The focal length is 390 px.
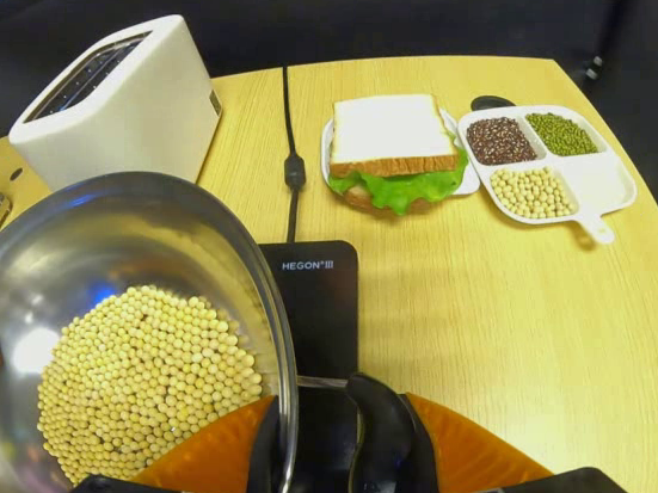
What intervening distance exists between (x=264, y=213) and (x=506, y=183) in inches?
8.49

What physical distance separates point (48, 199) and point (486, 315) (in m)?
0.303

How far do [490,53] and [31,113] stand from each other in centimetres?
73.6

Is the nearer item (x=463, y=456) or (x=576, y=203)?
(x=463, y=456)

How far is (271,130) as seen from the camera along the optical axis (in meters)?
0.419

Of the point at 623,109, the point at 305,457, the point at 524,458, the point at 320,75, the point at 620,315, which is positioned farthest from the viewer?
the point at 623,109

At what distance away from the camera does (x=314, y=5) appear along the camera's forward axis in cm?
52.1

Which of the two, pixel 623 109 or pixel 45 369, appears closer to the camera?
pixel 45 369

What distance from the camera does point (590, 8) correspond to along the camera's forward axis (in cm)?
48.2

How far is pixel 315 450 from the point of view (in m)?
0.178

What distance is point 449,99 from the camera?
0.402 m

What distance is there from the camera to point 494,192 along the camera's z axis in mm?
294

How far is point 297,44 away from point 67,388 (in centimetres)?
65.2

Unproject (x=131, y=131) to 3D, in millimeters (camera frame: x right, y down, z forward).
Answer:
(-156, -101, 266)

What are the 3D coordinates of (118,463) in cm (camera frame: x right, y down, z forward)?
(-11.6, 13.8, 15.7)

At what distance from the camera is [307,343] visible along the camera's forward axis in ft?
0.708

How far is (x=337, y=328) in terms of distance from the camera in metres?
0.219

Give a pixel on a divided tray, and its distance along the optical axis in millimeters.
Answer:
(554, 170), 293 millimeters

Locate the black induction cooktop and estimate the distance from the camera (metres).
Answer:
(315,288), 0.237 metres
